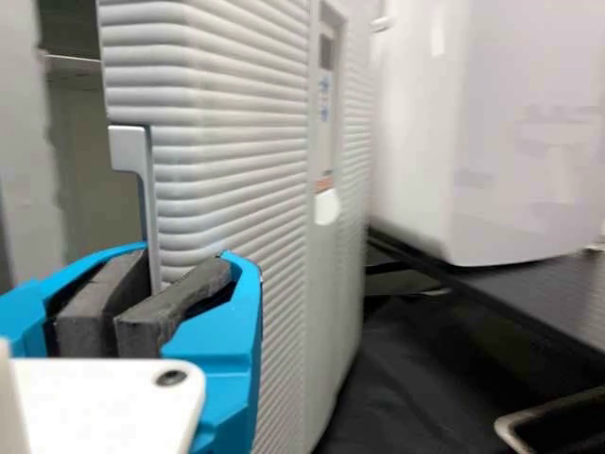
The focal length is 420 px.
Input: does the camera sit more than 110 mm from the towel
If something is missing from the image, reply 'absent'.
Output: absent
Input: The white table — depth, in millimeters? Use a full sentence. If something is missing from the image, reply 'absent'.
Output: absent
